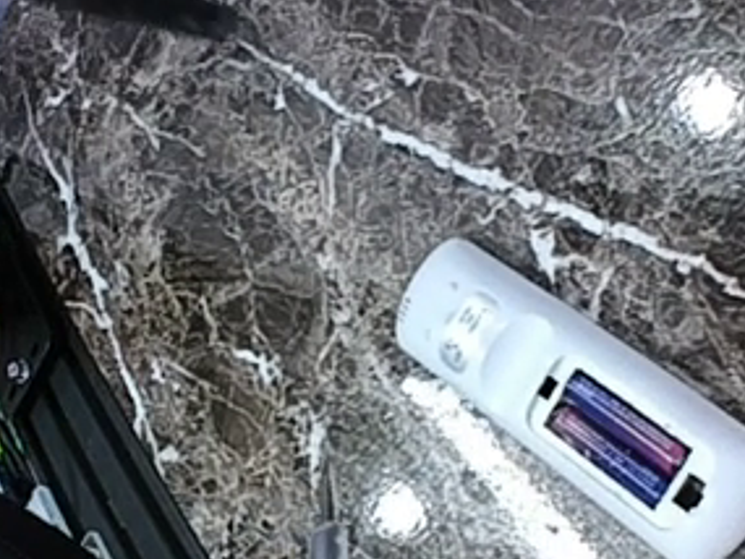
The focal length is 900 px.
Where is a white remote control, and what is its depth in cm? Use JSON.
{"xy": [628, 432], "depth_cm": 25.5}
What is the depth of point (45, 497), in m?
0.485
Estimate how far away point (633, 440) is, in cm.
25.4
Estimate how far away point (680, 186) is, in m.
0.268
